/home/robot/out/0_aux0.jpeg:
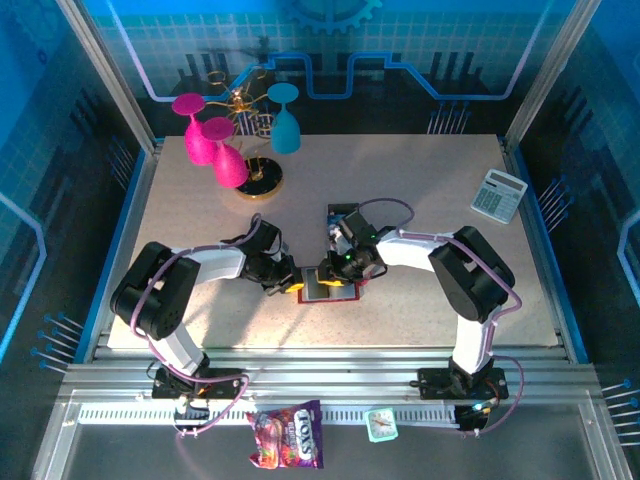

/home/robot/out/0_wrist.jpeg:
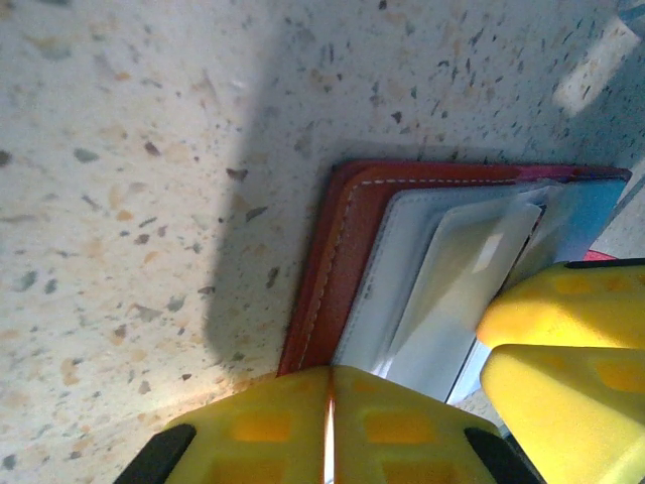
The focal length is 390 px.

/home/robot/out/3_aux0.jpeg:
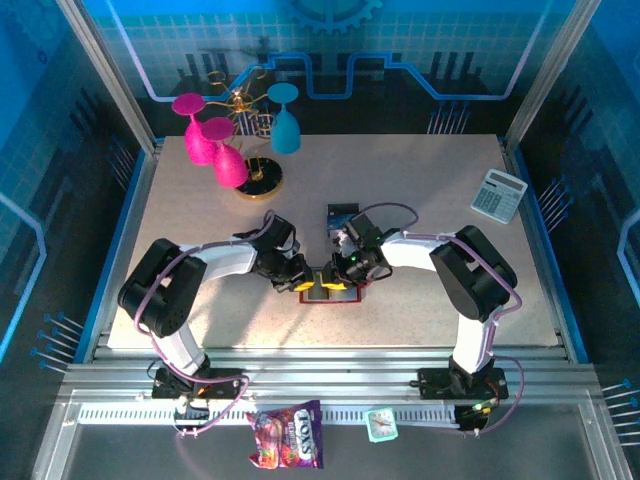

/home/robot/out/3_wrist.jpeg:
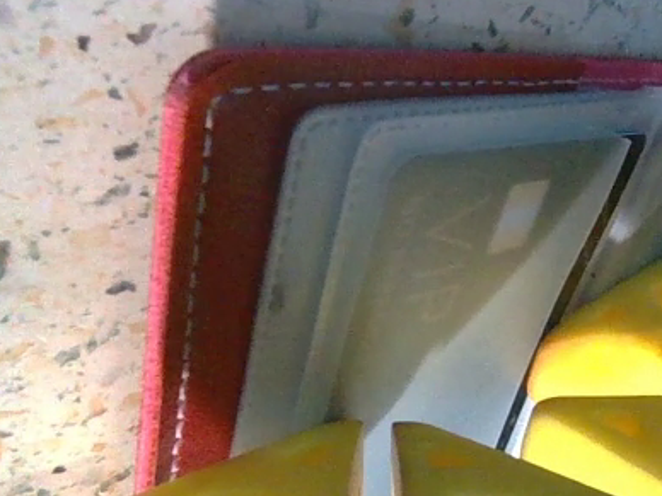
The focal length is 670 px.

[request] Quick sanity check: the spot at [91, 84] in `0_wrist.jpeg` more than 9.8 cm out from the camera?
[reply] No
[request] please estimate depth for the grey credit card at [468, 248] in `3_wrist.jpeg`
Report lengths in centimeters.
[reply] From the lens, the grey credit card at [468, 248] in `3_wrist.jpeg` is about 9.1 cm away.
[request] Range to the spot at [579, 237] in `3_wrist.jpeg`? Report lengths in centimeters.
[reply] The z-distance from the camera to the spot at [579, 237] in `3_wrist.jpeg` is 10.7 cm.
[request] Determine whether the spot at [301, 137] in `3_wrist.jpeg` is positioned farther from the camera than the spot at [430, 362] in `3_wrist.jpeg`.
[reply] No
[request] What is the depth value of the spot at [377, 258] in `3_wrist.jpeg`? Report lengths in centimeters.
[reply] Looking through the camera, the spot at [377, 258] in `3_wrist.jpeg` is about 8.1 cm away.
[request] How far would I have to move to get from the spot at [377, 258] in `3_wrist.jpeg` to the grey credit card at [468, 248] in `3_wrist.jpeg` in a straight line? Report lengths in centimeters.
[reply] The spot at [377, 258] in `3_wrist.jpeg` and the grey credit card at [468, 248] in `3_wrist.jpeg` are 1.7 cm apart.
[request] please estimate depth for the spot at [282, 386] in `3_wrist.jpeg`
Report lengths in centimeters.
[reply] The camera is separated from the spot at [282, 386] in `3_wrist.jpeg` by 8.3 cm.
